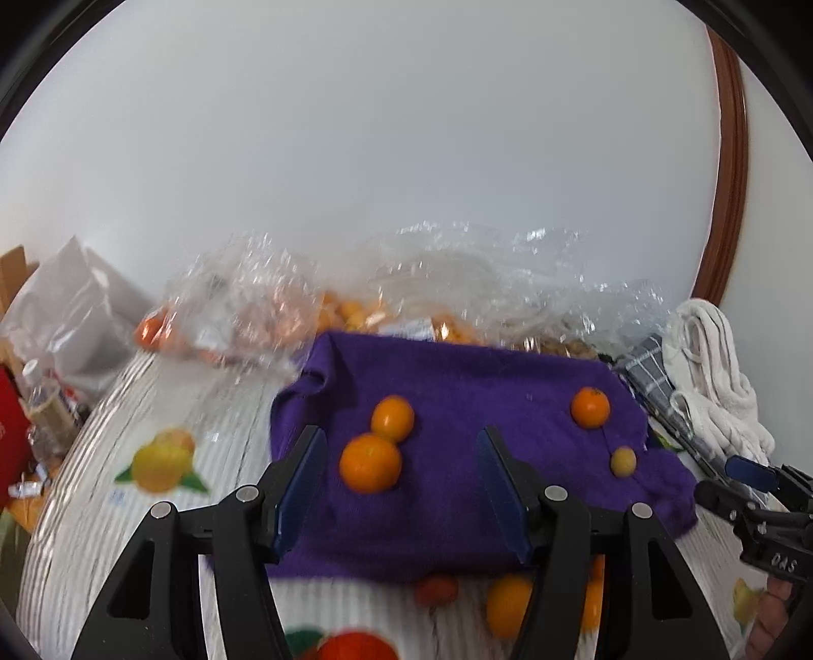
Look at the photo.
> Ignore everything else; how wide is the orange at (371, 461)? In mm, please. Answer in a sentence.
A grasp on the orange at (371, 461) requires a jaw opening of about 39 mm.
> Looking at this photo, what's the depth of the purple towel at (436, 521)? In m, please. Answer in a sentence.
Seen from the camera, the purple towel at (436, 521) lies at a depth of 0.180 m.
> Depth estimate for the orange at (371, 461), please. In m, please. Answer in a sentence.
From the viewpoint of this photo, the orange at (371, 461) is 0.183 m away.
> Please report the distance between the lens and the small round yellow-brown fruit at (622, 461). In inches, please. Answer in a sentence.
Along the camera's viewing axis, the small round yellow-brown fruit at (622, 461) is 8.3 in out.
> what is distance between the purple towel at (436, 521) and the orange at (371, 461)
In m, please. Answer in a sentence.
The vector from the purple towel at (436, 521) to the orange at (371, 461) has a length of 0.058 m.
